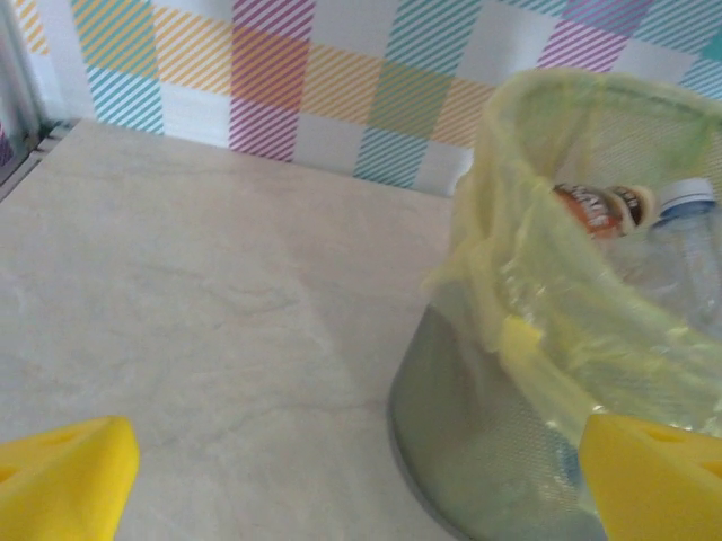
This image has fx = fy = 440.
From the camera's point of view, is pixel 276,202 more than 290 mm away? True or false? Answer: true
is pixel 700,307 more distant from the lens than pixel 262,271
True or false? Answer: false
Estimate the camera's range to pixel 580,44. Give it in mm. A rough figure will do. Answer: about 498 mm
